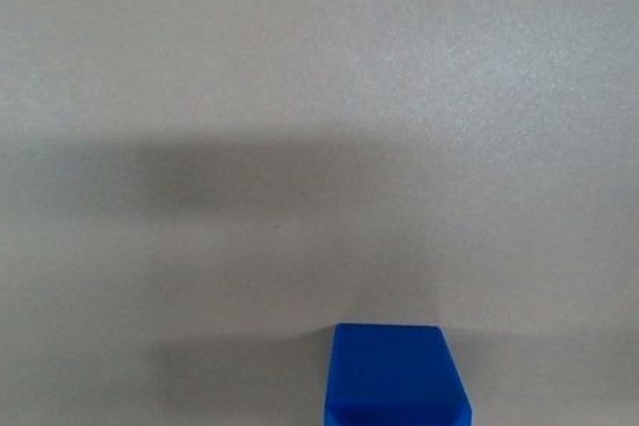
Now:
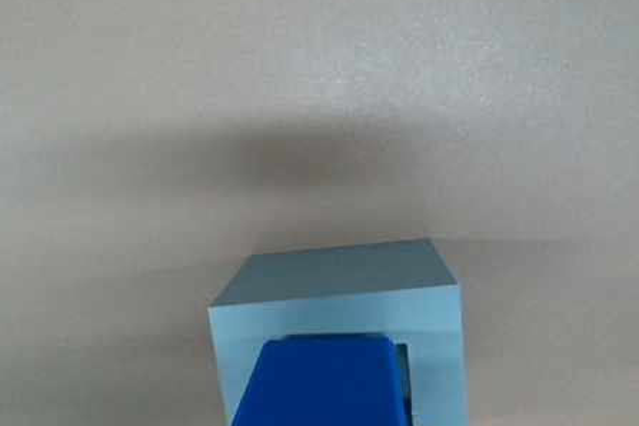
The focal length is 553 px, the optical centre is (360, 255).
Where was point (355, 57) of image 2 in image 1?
out of view
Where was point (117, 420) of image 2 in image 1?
[628, 377]
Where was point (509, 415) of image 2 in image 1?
out of view
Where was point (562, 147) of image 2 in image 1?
out of view
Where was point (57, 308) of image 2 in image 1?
[595, 231]
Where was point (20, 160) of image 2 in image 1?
[600, 40]
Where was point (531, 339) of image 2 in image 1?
out of view
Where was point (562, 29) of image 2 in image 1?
out of view
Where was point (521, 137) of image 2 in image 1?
out of view
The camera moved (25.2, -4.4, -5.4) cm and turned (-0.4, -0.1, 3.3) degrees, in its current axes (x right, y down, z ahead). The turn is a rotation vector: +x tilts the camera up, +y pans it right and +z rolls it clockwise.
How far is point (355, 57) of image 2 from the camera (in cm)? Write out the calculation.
In image 1: out of view, so can't triangulate
Estimated depth ≈ 25.4 cm
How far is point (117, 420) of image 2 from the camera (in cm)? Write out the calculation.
In image 1: (628, 377)
Lens distortion: small
Without the rotation = (628, 377) rotated by (0.4, 0.1, -3.3) degrees = (635, 357)
Disparity in x = 635 - 117 = 518 px
Pixels from centre = 635 - 360 = 275 px
Depth = (focal length × move right - pixels from centre × move ahead) / disparity = (553 × 25.2 - 275 × (-5.4)) / 518 = (13935.6 - (-1485)) / 518 = 15420.6 / 518 = 29.8 cm
